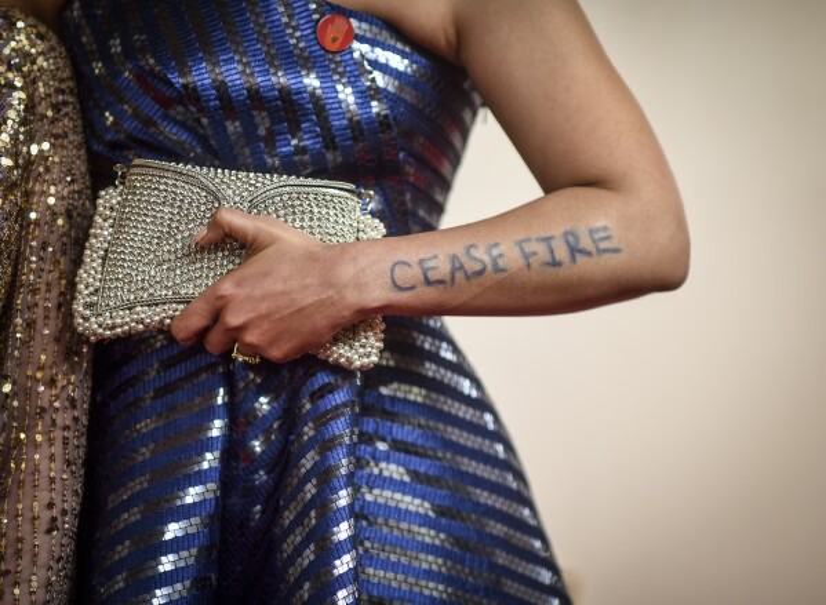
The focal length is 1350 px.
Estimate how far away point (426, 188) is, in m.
1.04
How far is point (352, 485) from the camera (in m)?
0.91
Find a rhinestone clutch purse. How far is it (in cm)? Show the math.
Position in the image: (181, 270)
Endpoints: (84, 251), (382, 234)
Size in the image = sqrt((382 - 84)^2 + (251 - 234)^2) = 298 px
Actual size ≈ 21.0 cm
Depth = focal length * actual size / size in the image = 1350 * 21.0 / 298 = 95.1 cm
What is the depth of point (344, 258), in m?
0.91
